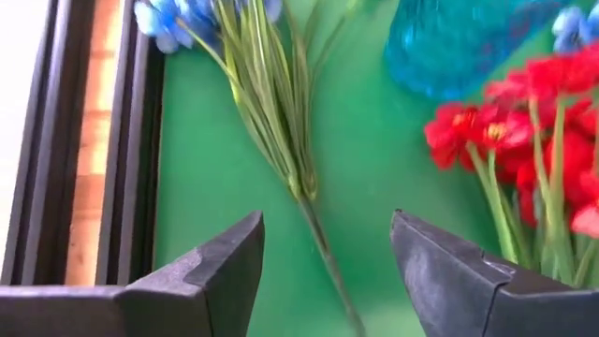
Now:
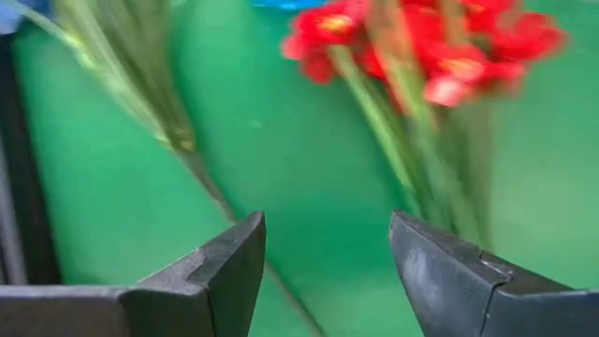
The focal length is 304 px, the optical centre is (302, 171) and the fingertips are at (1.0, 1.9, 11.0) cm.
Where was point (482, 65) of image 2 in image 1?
out of view
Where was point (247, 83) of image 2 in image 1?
[375, 152]
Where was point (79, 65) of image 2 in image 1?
[232, 96]
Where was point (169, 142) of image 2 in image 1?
[296, 188]
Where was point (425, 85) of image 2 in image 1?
[574, 215]
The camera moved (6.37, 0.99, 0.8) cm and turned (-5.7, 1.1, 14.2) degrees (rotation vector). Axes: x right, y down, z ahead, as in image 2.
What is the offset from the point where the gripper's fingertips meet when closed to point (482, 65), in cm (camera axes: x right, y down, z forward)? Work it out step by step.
Same point in image 1: out of view, so can't triangulate
Depth ~ 11.4 cm
Right of the camera = (x - centre x) * depth / focal length = (482 - 302) * 11.4 / 304 = 6.8 cm
Down from the camera = (y - centre y) * depth / focal length = (65 - 171) * 11.4 / 304 = -4.0 cm
From the fingertips = (right, down, depth) - fingertips = (6.8, -4.0, 11.4) - (1.0, 1.9, 11.0) = (5.8, -5.9, 0.4) cm
Between the fingers? no
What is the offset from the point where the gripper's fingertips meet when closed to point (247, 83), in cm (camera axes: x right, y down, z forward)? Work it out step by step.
Same point in image 1: (375, 152)
Lens distortion: small
Corrected for the turn = (375, 152) rotated by (5.7, -1.1, -14.2) degrees = (359, 105)
Shift in x = 359 - 247 = 112 px
Pixels from centre = 359 - 302 = 57 px
Depth = (focal length * move right - pixels from centre * move ahead) / shift = (304 * 6.37 - 57 * 0.8) / 112 = (1936.48 - 45.6) / 112 = 1890.88 / 112 = 16.9 cm
Right of the camera = (x - centre x) * depth / focal length = (247 - 302) * 16.9 / 304 = -3.1 cm
Down from the camera = (y - centre y) * depth / focal length = (83 - 171) * 16.9 / 304 = -4.9 cm
From the fingertips = (right, down, depth) - fingertips = (-3.1, -4.9, 16.9) - (1.0, 1.9, 11.0) = (-4.1, -6.8, 5.9) cm
Between the fingers? no
